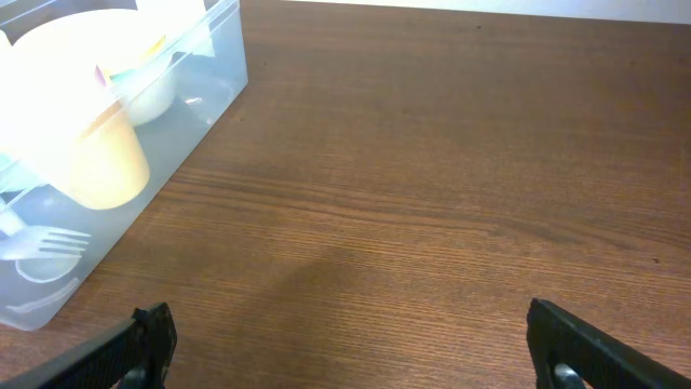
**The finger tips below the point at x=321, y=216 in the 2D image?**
Yes.

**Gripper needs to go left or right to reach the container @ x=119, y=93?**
Looks like left.

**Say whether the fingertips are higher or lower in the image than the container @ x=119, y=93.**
The fingertips are lower in the image.

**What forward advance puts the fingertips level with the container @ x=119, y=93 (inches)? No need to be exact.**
Approx. 6 in.

